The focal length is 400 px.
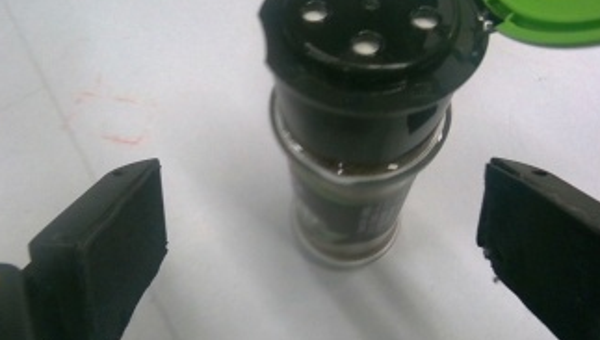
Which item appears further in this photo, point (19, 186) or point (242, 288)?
point (19, 186)

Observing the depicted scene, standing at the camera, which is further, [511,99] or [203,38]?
[203,38]

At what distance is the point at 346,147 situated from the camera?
82mm

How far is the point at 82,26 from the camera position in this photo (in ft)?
0.724

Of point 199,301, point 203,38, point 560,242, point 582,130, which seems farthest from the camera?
point 203,38

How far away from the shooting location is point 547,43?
0.227 feet

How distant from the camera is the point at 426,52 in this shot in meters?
0.068

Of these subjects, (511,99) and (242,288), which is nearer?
(242,288)

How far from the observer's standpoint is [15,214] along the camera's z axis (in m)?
0.170

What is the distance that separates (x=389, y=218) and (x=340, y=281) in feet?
0.135

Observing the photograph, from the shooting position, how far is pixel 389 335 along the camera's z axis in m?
0.141

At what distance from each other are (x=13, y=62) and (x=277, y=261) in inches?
7.22

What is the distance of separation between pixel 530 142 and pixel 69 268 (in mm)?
174

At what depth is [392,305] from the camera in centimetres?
14.5

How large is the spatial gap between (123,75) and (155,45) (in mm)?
24

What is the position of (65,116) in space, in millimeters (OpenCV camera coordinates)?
(-115, -27, 192)

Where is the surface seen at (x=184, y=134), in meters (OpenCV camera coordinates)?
(-0.053, -0.016, 0.184)

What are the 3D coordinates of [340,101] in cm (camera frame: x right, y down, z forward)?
(0.7, -1.2, 6.9)

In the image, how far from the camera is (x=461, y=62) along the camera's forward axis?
0.070 m

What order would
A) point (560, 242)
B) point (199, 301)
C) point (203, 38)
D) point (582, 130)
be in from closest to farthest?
point (560, 242)
point (199, 301)
point (582, 130)
point (203, 38)

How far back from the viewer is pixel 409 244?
15.5cm

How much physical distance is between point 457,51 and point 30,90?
0.699ft

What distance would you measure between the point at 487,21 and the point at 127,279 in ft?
0.272
